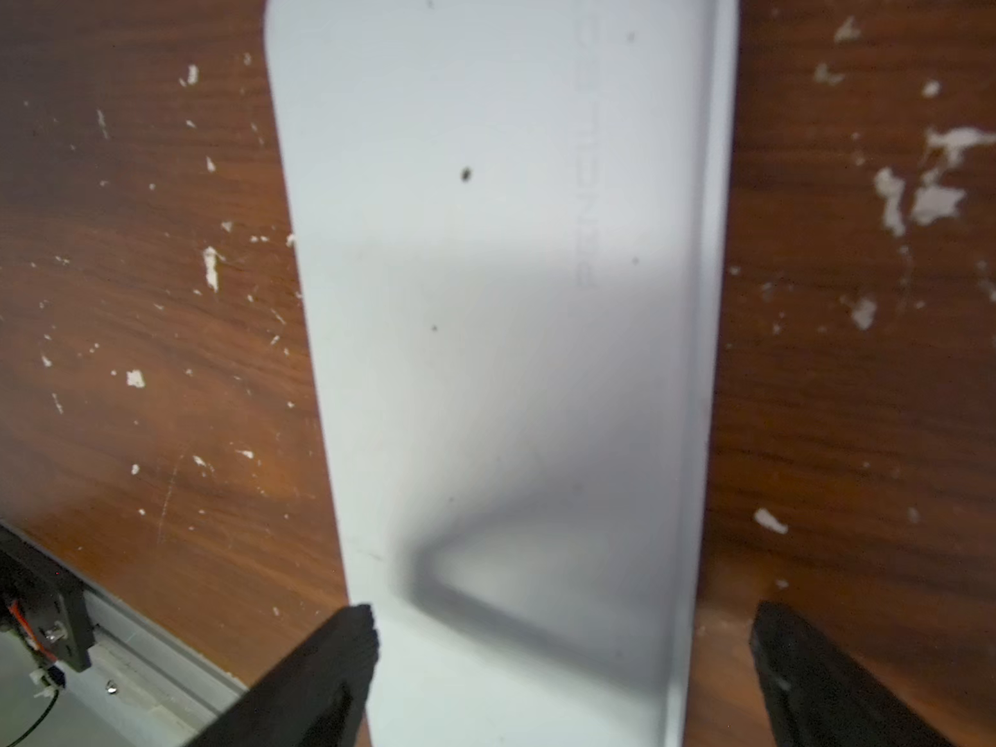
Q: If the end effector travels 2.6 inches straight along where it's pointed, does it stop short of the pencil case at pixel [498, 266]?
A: No
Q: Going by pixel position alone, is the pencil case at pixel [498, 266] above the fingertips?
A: Yes.
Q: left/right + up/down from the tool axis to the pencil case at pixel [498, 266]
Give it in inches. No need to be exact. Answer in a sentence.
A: It needs 0 inches to the left and 3 inches up.
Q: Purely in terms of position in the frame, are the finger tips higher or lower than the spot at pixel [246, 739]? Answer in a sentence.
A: The finger tips are higher in the frame.
